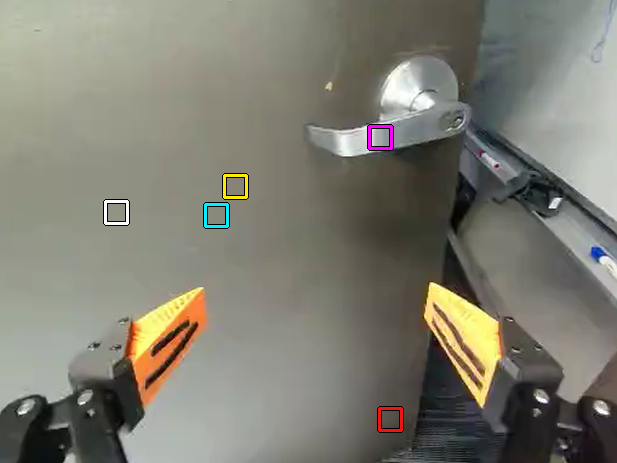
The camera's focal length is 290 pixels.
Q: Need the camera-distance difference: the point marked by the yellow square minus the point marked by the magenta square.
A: Looks like 4.9 cm.
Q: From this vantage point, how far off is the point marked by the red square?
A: The point marked by the red square sits about 68.4 cm away.
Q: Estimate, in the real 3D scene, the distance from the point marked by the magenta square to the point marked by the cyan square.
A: Looks like 17.5 cm.
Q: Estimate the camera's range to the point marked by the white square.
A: It's about 27.1 cm away.
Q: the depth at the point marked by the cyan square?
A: It's about 29.7 cm away.
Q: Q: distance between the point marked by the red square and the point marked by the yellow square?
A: Around 68.3 cm.
